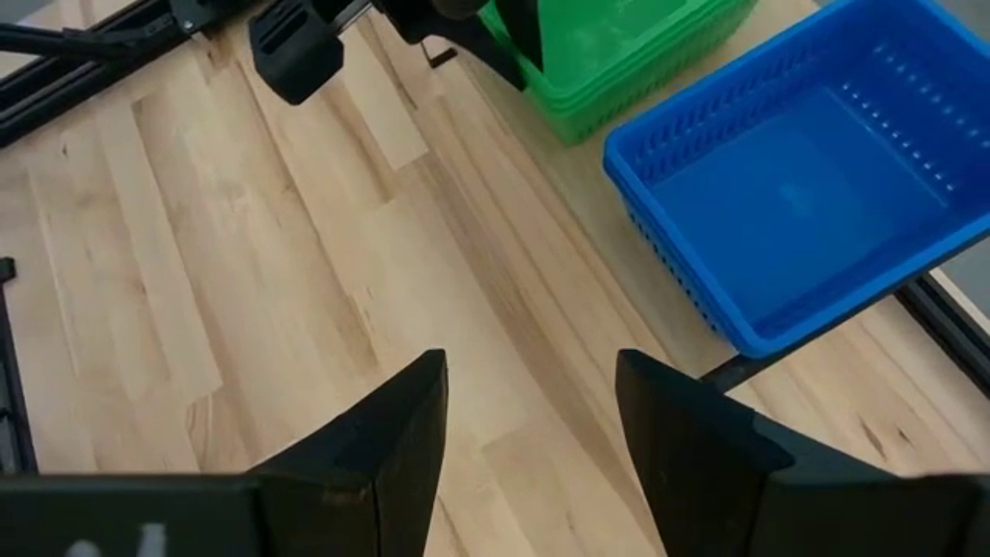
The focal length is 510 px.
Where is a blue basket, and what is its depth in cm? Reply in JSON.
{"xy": [798, 175], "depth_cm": 26.1}
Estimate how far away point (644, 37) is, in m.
0.25
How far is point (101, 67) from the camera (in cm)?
58.8
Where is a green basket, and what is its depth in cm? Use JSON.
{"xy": [638, 53], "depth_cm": 25.2}
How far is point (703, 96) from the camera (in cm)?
22.9
